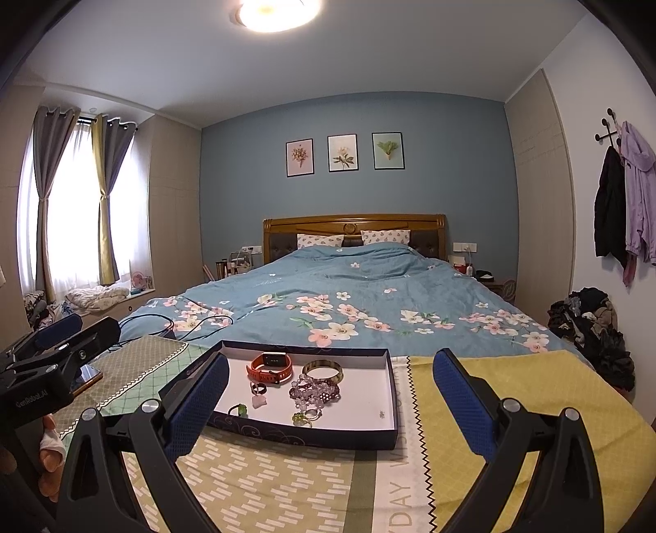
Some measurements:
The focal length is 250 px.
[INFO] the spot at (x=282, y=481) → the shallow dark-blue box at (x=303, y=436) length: 5.6 cm
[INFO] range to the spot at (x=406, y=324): 81.6 cm
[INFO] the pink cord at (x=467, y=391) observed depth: Not in frame
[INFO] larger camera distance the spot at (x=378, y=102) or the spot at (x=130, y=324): The spot at (x=378, y=102)
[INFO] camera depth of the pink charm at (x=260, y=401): 30.6 cm
